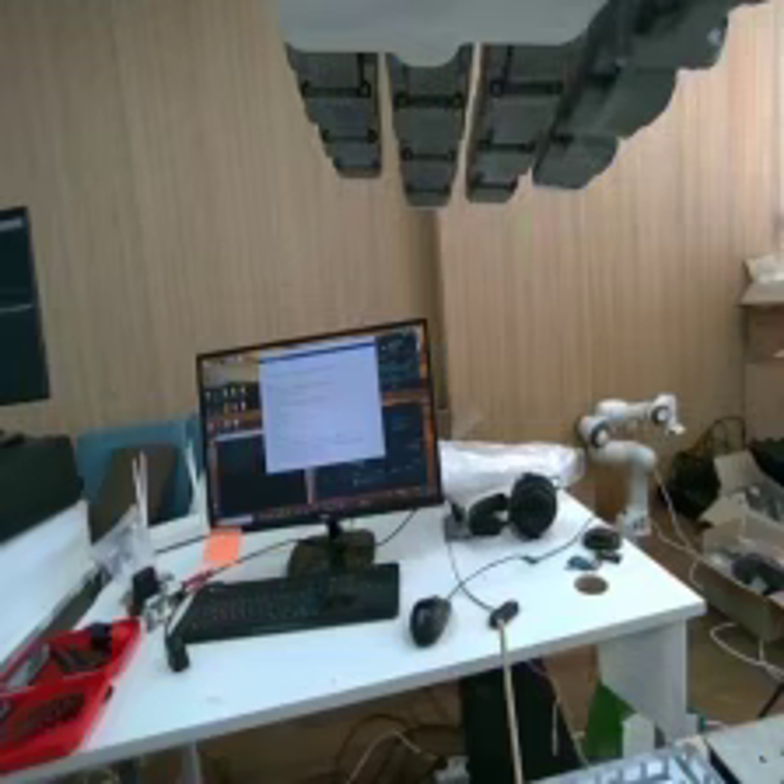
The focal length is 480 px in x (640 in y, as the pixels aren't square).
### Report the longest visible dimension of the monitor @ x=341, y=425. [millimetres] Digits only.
526

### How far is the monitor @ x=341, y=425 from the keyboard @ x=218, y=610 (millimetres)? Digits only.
377

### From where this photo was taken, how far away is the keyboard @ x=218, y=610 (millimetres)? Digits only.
941

